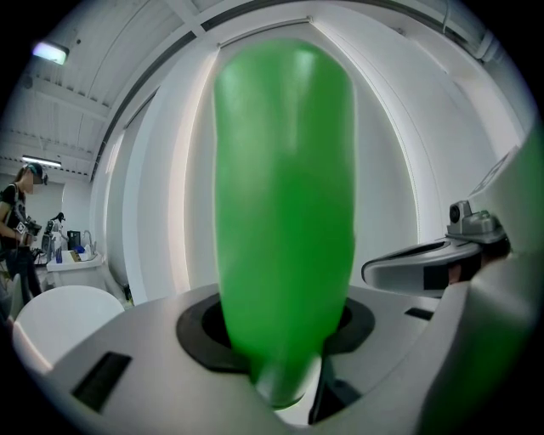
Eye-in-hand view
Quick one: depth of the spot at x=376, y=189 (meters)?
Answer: That's 0.263 m.
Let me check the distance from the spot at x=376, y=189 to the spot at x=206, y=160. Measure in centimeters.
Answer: Estimated: 53.8 cm.
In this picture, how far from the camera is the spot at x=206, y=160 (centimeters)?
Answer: Estimated at 42.0 cm.
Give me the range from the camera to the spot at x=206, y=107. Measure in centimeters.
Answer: Somewhere near 45.6 cm.
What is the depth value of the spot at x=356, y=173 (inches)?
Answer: The depth is 10.9 in.
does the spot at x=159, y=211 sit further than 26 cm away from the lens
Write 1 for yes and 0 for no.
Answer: 1
